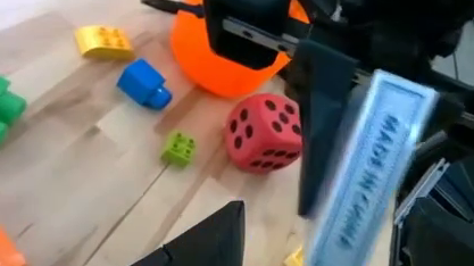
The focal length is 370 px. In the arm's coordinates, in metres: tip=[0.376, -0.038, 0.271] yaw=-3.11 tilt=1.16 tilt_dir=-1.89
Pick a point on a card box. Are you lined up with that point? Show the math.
Card box: pixel (362, 180)
Where the gripper would land, going straight down: below the picture
Offset right in the picture ≈ 0.006 m
Offset up in the picture ≈ 0.010 m
Picture right, in the arm's axes = (cos(yaw), sin(yaw)) = (cos(-3.11), sin(-3.11)) = (-1.000, -0.032)
Picture up, in the arm's axes = (-sin(yaw), cos(yaw)) = (0.032, -1.000)
Move = offset right · picture right + offset up · picture up = 0.006 · (-1.000, -0.032) + 0.010 · (0.032, -1.000) = (-0.006, -0.010) m
Goal = tip + move = (0.376, -0.038) + (-0.006, -0.010) = (0.370, -0.048) m
Distance to move = √((-0.006)² + (-0.010)²) = 0.012 m
Lined up (within 0.02 m)? 0.012 < 0.02, so yes
